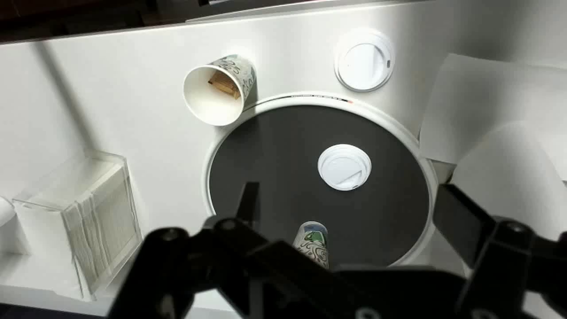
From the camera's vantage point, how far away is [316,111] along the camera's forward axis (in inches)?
20.09

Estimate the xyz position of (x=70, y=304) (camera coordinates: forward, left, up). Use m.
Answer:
(0.875, 0.579, -0.387)

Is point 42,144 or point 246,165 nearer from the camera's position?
point 246,165

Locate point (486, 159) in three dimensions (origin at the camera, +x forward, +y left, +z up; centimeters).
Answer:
(46.9, -28.9, 0.2)

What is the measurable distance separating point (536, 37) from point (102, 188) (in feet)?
2.469

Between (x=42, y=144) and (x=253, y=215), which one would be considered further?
(x=42, y=144)

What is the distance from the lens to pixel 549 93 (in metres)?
0.454

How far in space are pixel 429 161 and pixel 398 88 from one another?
131mm

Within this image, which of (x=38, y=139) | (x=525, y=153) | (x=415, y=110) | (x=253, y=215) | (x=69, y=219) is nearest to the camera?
(x=253, y=215)

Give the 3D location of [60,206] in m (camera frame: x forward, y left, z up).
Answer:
(0.582, 0.402, -0.081)

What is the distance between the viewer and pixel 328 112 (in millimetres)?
508

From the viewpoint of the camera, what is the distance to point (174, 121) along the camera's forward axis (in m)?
0.585

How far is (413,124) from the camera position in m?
0.510

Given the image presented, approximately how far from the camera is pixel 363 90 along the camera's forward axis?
0.479m

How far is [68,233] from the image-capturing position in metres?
0.583

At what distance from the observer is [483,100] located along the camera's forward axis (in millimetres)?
474

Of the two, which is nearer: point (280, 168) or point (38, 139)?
point (280, 168)

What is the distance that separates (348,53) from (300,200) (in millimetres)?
285

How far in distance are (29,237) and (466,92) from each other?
0.780 m

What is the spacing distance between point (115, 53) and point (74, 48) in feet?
0.244

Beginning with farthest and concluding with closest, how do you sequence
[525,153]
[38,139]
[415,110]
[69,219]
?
[38,139] > [69,219] > [415,110] > [525,153]

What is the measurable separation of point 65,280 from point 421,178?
0.700m

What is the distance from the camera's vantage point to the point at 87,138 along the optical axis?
0.665 m
